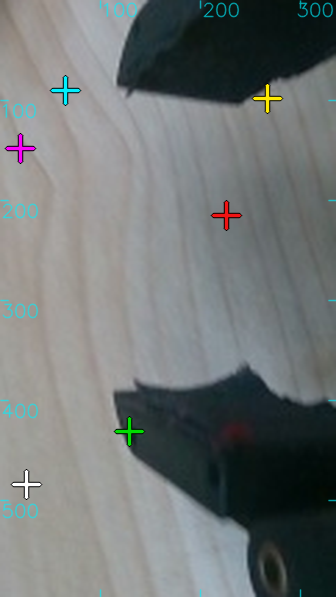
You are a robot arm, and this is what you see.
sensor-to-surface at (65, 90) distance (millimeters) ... 157
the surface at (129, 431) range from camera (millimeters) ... 95
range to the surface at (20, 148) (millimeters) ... 164
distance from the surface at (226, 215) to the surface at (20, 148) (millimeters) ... 66
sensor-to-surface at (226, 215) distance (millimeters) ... 132
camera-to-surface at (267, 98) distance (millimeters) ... 129
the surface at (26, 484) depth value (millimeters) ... 156
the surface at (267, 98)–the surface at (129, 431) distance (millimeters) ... 77
